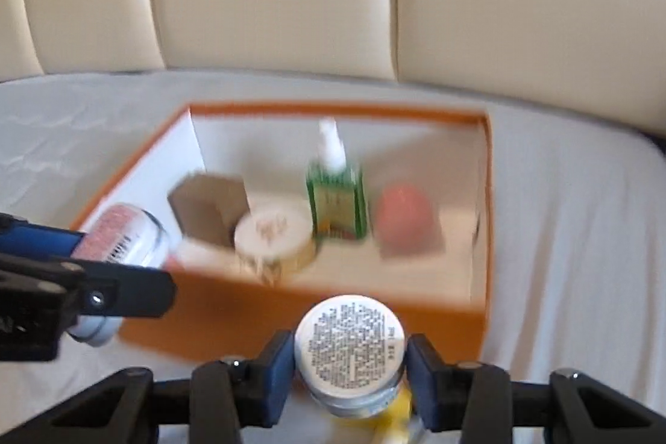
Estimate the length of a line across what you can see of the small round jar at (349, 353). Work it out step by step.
Physical span ≈ 3.9 cm
Edge pixels: (345, 418), (353, 294)
Span in the image = sqrt((353 - 345)^2 + (418 - 294)^2) = 124 px
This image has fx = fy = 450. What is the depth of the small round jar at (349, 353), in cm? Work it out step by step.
Depth = focal length * physical span / span in the image = 450 * 3.9 / 124 = 14.2 cm
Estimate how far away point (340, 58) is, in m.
0.669
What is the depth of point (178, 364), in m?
0.325
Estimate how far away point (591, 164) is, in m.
0.500
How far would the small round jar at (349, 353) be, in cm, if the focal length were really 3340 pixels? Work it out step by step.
Depth = focal length * physical span / span in the image = 3340 * 3.9 / 124 = 105.0 cm
